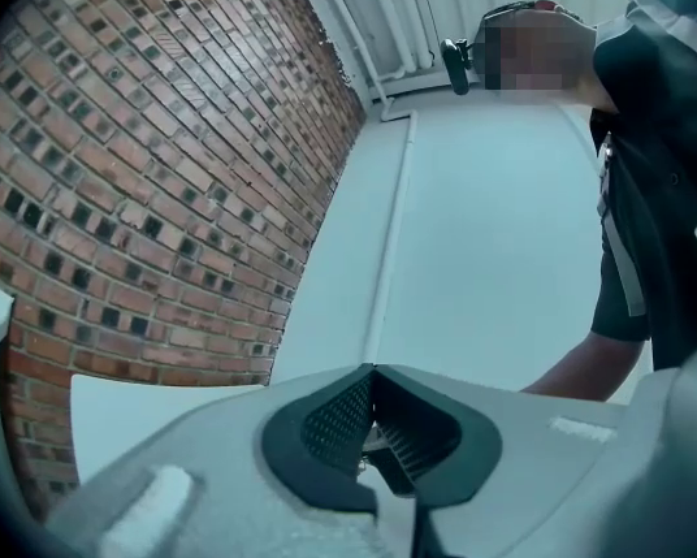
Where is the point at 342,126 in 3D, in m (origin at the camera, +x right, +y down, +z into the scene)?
(-0.053, -0.873, 0.953)

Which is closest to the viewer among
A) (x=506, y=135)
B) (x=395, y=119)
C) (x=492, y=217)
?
(x=492, y=217)

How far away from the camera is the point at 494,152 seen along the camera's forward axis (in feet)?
2.084

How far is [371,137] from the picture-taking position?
3.438ft

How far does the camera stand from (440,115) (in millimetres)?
879

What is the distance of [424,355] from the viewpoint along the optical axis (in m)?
0.529

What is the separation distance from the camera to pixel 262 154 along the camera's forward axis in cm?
59.8

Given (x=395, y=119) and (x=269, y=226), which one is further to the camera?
(x=395, y=119)

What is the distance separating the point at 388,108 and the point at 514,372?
5.291ft

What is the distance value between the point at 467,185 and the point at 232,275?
921 millimetres

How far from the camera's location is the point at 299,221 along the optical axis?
810 millimetres

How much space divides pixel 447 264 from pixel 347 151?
90.0 centimetres

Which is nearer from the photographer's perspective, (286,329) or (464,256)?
(464,256)

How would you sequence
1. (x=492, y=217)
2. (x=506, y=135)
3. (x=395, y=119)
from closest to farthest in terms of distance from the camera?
1. (x=492, y=217)
2. (x=506, y=135)
3. (x=395, y=119)

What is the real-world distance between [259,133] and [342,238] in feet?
1.703

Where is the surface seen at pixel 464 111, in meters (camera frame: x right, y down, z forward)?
(0.667, -1.000, 0.809)

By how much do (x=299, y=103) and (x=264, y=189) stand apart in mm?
449

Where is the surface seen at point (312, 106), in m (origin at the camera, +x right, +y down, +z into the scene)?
(-0.190, -0.809, 0.735)

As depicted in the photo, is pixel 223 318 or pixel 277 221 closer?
pixel 223 318

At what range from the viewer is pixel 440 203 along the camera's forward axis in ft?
2.228

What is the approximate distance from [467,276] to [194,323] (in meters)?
0.828

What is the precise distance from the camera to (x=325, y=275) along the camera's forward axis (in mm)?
802

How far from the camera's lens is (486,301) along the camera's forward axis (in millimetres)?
494
